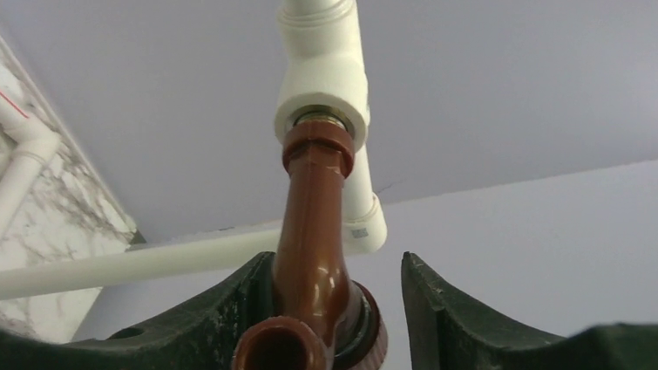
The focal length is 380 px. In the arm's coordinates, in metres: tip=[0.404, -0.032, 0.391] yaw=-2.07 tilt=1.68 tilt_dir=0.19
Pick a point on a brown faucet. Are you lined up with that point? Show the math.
Brown faucet: at (314, 349)
Going straight down, the gripper lands: left of the picture
Offset right in the picture ≈ -0.002 m
Offset up in the picture ≈ -0.069 m
Picture right, in the arm's axes = (cos(yaw), sin(yaw)) = (cos(-2.07), sin(-2.07)) = (-0.479, -0.878)
Picture up, in the arm's axes = (-sin(yaw), cos(yaw)) = (0.878, -0.479)
Move = offset right * picture right + offset up * picture up = -0.002 * (-0.479, -0.878) + (-0.069) * (0.878, -0.479) = (-0.060, 0.035) m
Target = tip + move = (0.404, -0.032) + (-0.060, 0.035) = (0.344, 0.003) m
Distance to move = sqrt((-0.060)^2 + 0.035^2) = 0.069 m
Lined up (within 0.02 m)? 0.069 >= 0.02, so no
